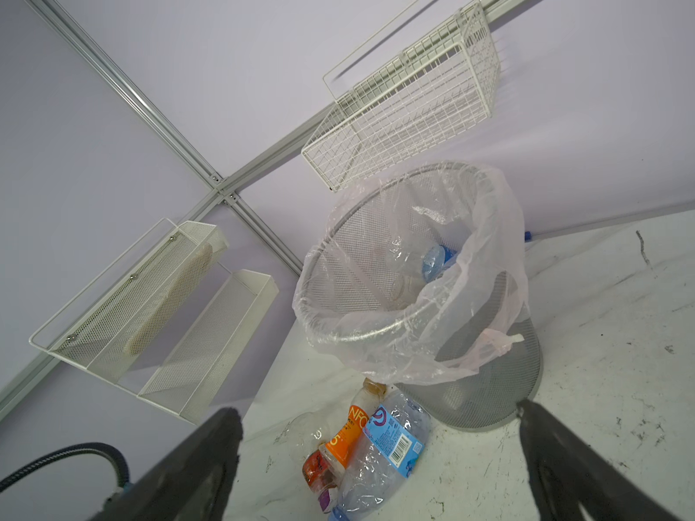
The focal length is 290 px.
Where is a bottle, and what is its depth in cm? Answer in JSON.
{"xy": [396, 431], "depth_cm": 43.7}
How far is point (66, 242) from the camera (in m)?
0.58
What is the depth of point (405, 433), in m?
0.43
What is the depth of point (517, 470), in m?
0.36
